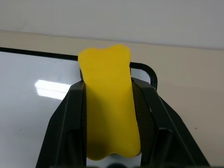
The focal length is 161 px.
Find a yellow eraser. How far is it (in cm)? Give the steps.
Location: (109, 111)
Endpoints: (104, 48), (114, 153)
Span in pixels = √((114 - 104)² + (153 - 48)²) = 105 px
Actual span ≈ 6.3 cm
Distance = focal length × actual span / span in pixels = 161 × 6.3 / 105 = 9.7 cm
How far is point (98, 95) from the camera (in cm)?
9.1
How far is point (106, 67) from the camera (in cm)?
10.0
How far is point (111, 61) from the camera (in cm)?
10.2
